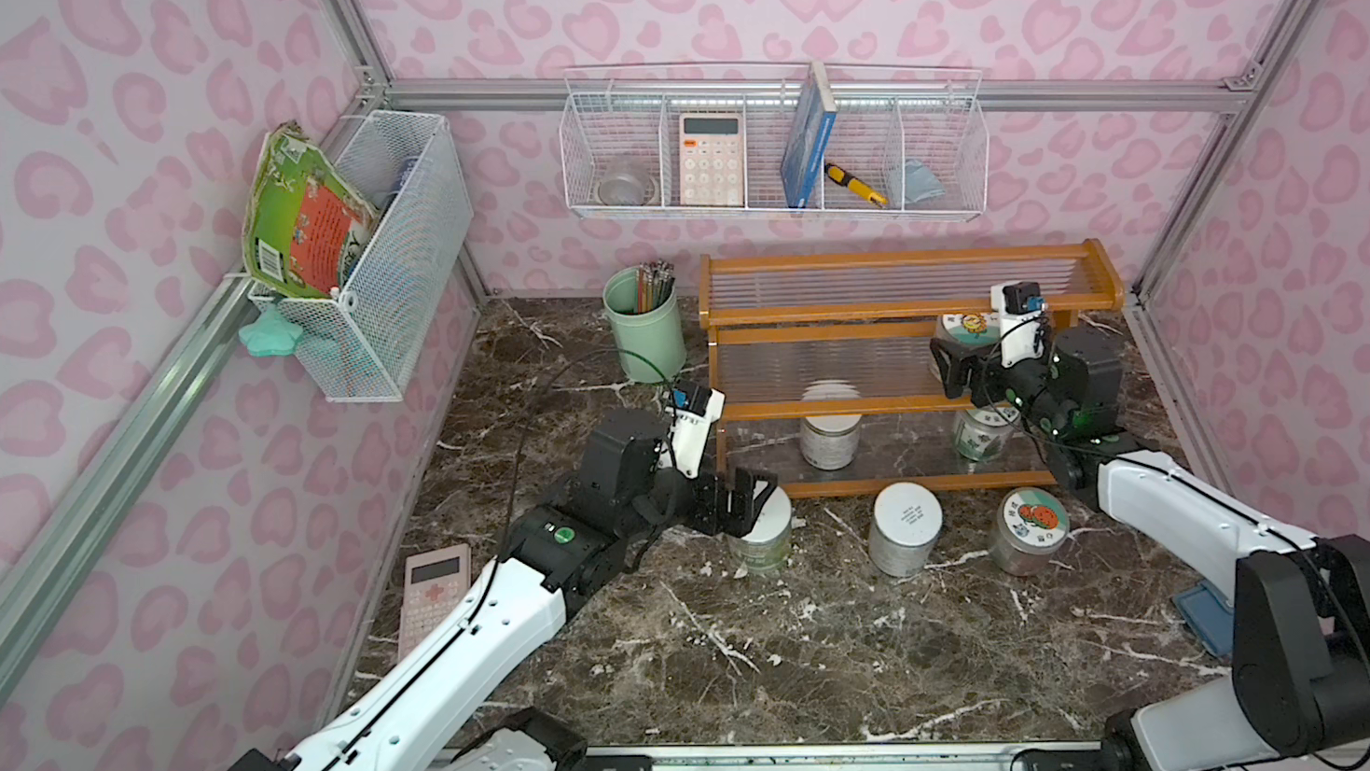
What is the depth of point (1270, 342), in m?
0.98
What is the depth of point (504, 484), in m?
1.00
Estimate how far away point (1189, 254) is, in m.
1.16
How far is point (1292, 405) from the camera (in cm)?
93.8
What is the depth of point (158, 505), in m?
0.64
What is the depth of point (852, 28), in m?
0.93
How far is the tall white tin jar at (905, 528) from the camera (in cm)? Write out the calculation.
True size ≈ 8.4 cm
Edges: (870, 522), (940, 534)
Apparent size = sqrt((940 - 870)^2 + (534 - 522)^2) = 71 px
Focal length ≈ 700 px
Depth = focal length * true size / apparent size = 700 * 8.4 / 71 = 82.8 cm
